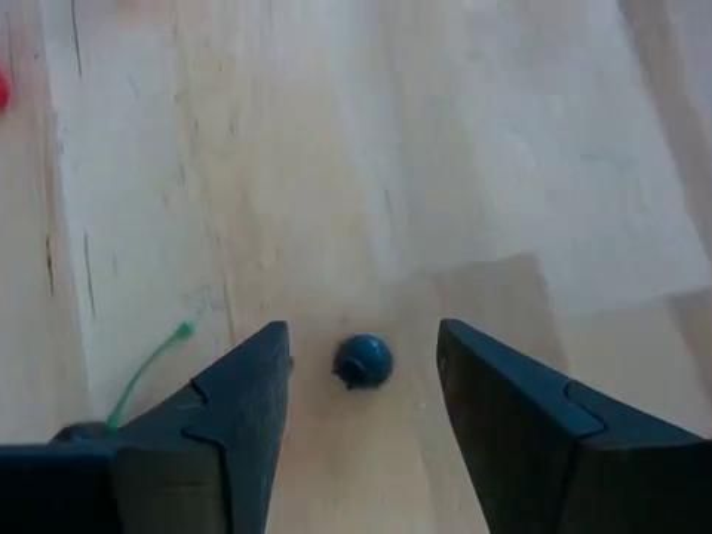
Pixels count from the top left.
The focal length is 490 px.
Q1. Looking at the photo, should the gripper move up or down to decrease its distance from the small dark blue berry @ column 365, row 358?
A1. down

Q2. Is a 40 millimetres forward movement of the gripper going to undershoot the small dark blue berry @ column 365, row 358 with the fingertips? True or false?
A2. false

